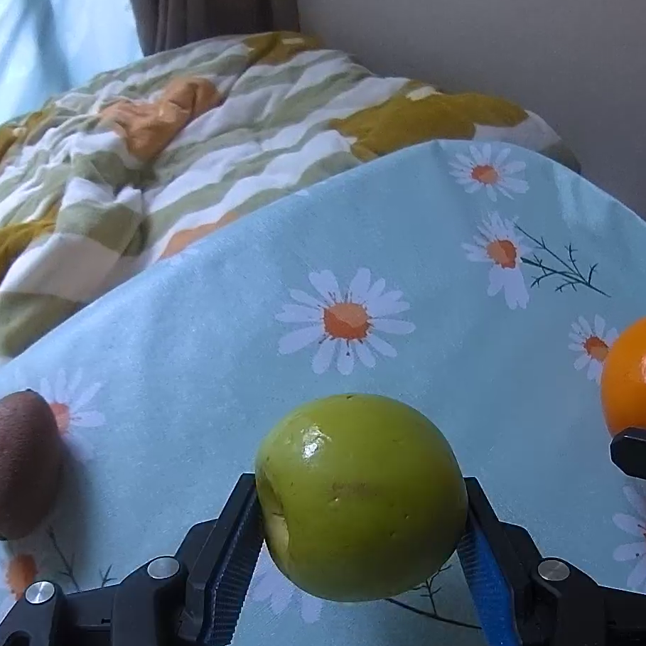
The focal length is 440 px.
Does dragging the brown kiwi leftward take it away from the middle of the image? Yes.
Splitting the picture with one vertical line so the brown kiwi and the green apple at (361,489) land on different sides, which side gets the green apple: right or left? Right.
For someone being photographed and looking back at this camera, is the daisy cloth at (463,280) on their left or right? Left.
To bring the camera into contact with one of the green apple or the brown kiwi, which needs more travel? The brown kiwi.
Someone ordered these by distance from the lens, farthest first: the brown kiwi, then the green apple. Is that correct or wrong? Correct.
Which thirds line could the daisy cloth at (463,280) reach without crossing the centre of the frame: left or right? Right.
